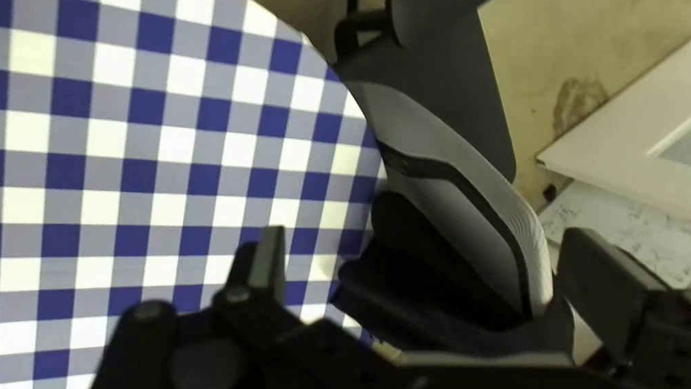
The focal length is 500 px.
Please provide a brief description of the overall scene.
A surface with a curved edge and a checked covering occupies the left side of the view, with a grey and black object beside it. Pale, flat-sided objects are visible at the right against a beige background. Dark parts of the gripper extend along the lower edge of the image.
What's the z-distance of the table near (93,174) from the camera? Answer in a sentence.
The table near (93,174) appears at a camera distance of 2.0ft.
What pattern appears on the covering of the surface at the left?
A blue and white checked pattern
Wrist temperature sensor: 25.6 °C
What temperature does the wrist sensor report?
25.6 °C
